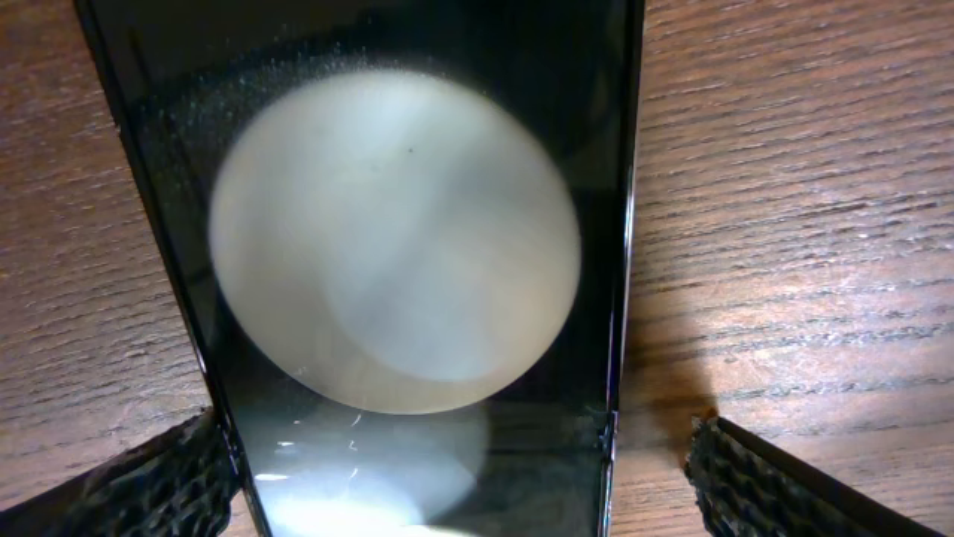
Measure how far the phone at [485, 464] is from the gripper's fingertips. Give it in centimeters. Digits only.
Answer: 0.7
